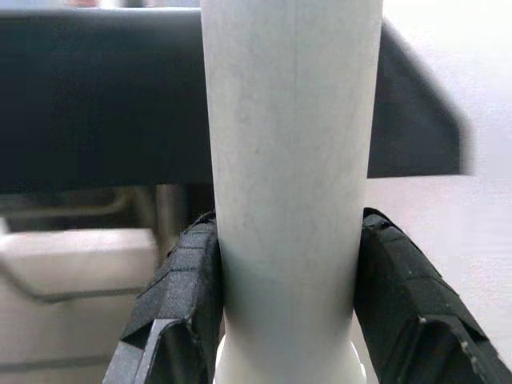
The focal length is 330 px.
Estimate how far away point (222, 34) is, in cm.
6.1
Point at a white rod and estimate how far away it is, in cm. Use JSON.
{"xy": [292, 63], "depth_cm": 5.7}
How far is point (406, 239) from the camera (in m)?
0.07
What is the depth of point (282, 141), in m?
0.06
